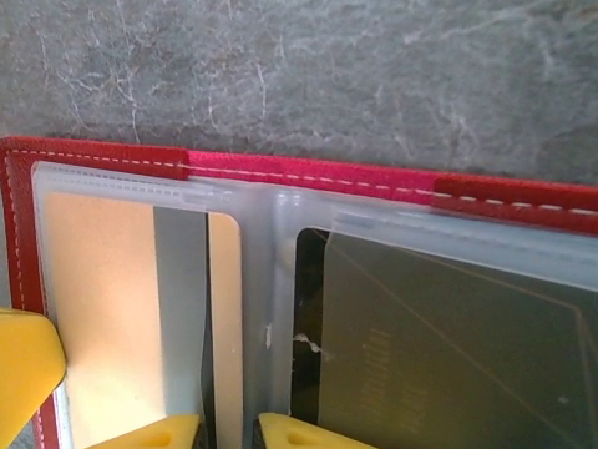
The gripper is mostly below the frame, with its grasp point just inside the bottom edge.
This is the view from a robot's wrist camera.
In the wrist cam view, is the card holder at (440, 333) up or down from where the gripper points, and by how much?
3.2 cm up
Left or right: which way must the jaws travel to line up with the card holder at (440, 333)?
Right
